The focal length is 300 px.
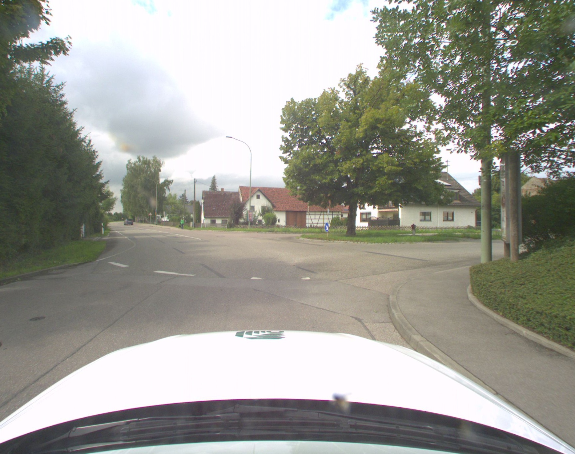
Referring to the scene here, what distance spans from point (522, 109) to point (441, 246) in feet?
41.7

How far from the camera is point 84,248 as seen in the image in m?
15.4

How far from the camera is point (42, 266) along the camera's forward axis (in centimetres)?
835

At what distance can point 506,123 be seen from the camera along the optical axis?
3.85 m

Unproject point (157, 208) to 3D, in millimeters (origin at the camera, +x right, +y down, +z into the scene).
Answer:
(-34541, -4761, 75196)

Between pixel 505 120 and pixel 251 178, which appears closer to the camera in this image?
pixel 505 120

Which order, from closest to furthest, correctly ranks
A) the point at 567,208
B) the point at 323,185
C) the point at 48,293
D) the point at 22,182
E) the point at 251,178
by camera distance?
the point at 567,208
the point at 48,293
the point at 22,182
the point at 323,185
the point at 251,178

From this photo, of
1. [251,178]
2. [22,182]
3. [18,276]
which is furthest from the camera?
[251,178]

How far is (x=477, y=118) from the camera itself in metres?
4.38

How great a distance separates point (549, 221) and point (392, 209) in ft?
120

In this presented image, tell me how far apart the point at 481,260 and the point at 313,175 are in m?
13.3

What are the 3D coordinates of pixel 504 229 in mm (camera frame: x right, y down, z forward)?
(3315, 28, 5018)

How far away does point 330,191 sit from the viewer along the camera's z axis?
78.7 ft

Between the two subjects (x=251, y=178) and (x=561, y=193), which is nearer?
(x=561, y=193)

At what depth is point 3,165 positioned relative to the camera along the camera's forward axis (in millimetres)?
8033

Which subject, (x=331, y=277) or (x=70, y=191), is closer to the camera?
(x=331, y=277)

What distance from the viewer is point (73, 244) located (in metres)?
16.4

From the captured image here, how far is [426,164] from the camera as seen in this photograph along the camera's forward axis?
1789 cm

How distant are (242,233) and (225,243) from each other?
1054cm

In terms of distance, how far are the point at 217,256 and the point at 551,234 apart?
31.0 feet

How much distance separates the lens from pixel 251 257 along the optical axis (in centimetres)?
1101

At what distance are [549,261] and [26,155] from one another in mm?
12567

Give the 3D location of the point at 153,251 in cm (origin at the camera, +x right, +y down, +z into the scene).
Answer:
(-626, 113, 1324)
